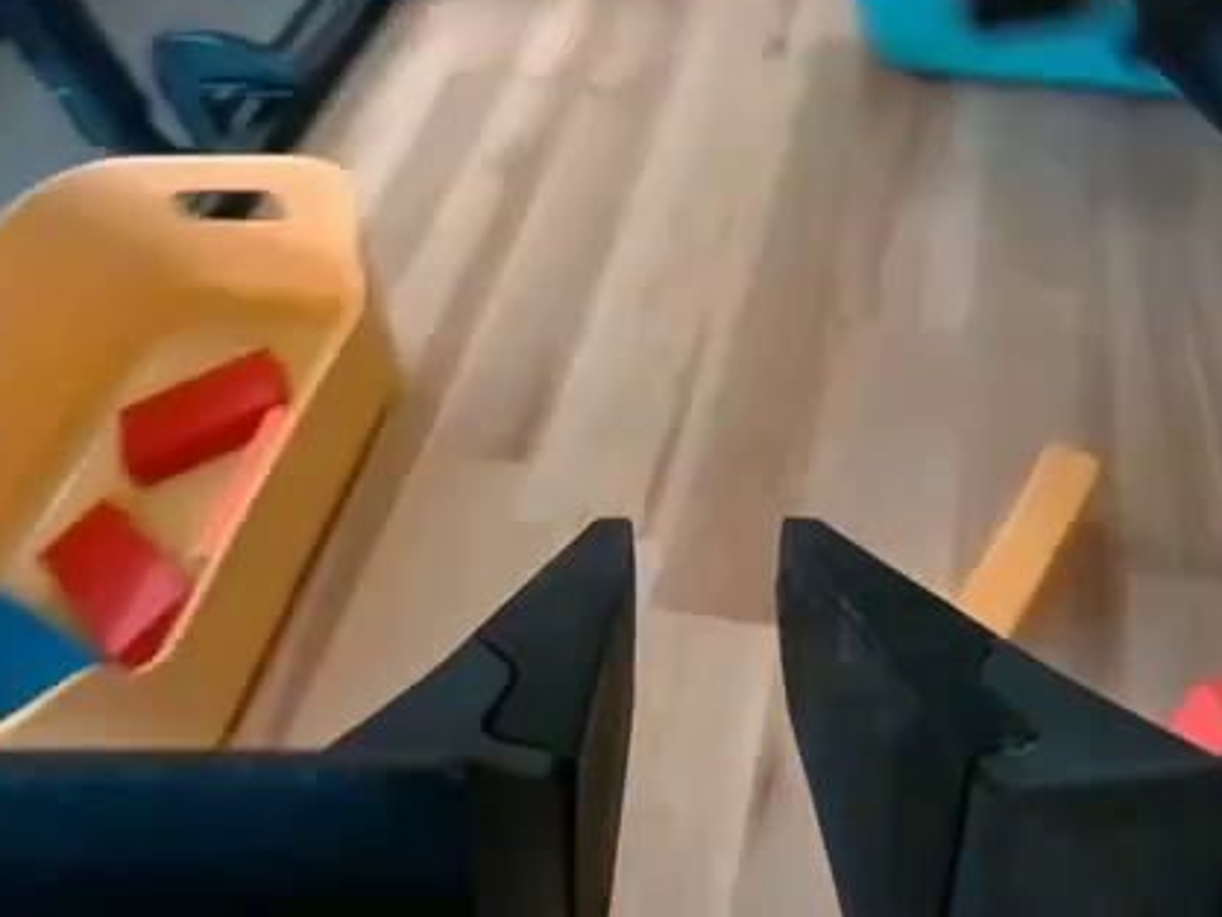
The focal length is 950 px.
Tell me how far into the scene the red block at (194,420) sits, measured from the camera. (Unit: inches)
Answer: 13.4
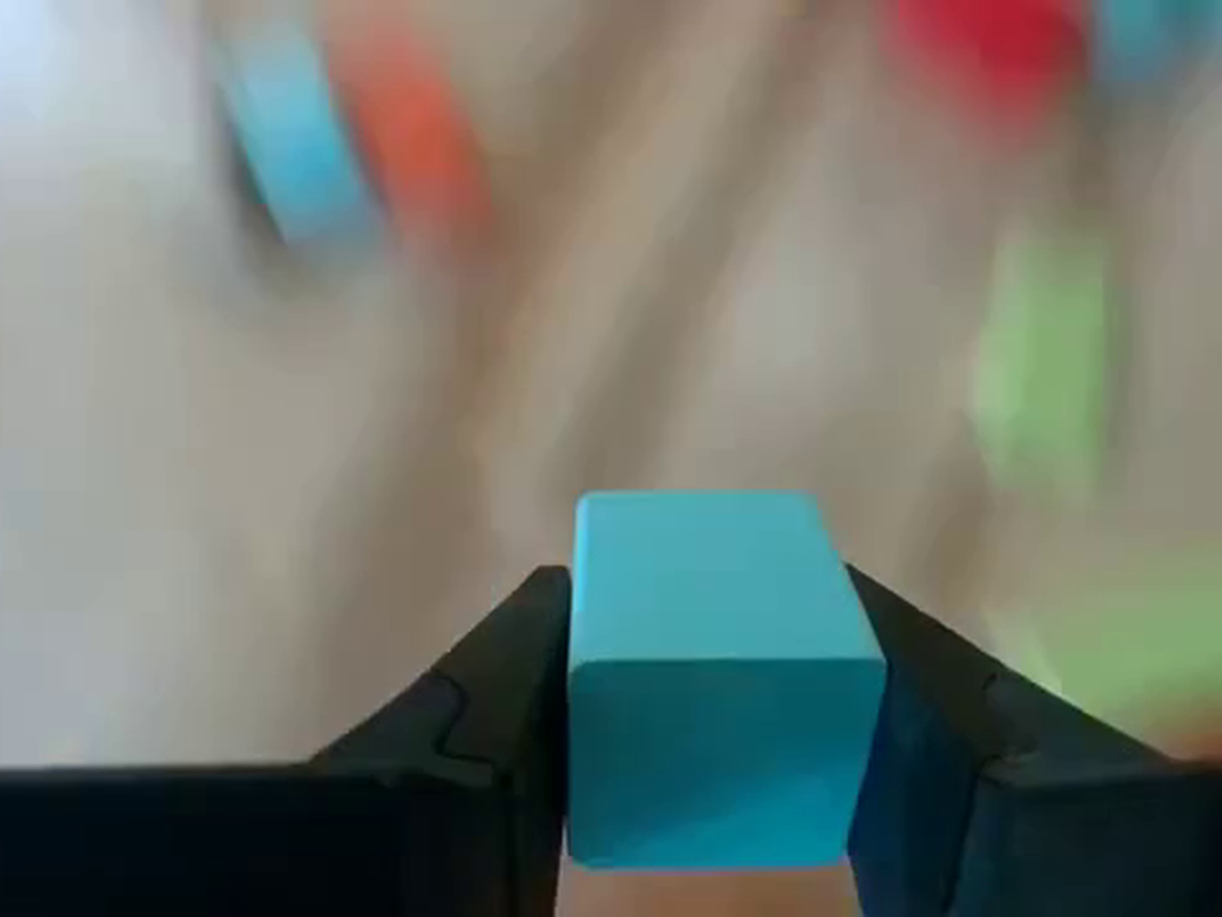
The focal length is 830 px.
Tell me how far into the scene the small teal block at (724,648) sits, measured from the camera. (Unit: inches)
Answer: 3.0
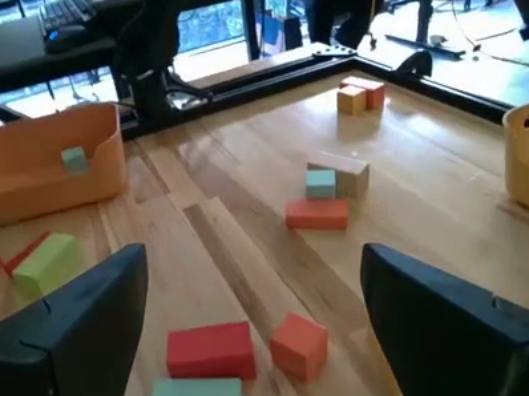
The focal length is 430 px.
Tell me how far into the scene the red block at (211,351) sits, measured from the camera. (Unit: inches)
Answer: 11.7
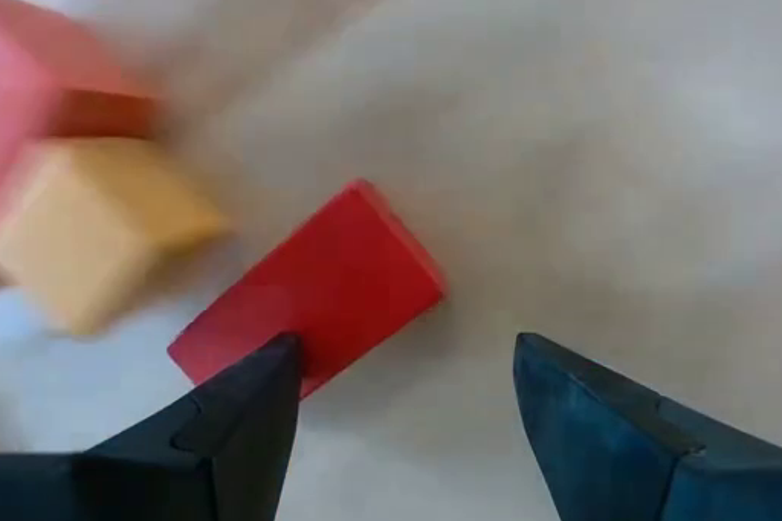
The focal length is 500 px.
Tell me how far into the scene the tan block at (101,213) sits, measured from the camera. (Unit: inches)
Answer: 3.6
